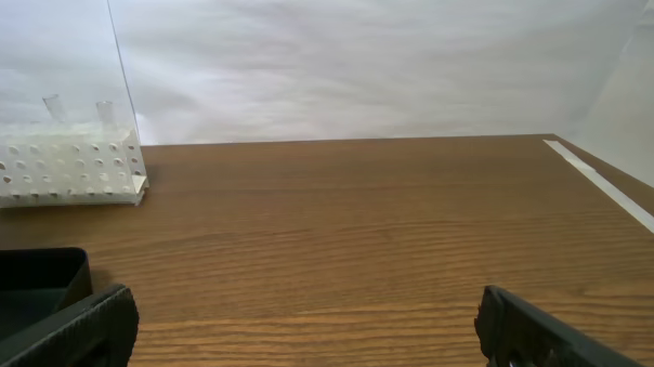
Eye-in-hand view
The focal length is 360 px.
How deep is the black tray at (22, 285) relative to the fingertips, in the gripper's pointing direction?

roughly 0.137 metres

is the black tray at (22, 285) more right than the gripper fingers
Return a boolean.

false

